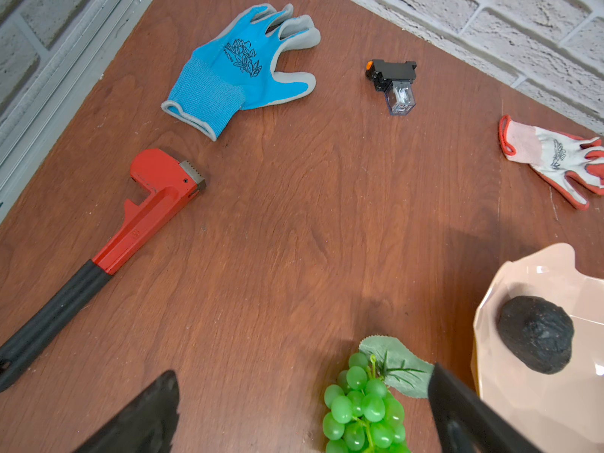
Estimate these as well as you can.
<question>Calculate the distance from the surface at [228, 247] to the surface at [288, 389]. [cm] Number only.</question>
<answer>14.1</answer>
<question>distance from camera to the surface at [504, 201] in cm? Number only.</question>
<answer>36.7</answer>
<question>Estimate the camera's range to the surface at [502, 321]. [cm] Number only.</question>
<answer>28.0</answer>
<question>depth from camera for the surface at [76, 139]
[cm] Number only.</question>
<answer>25.9</answer>
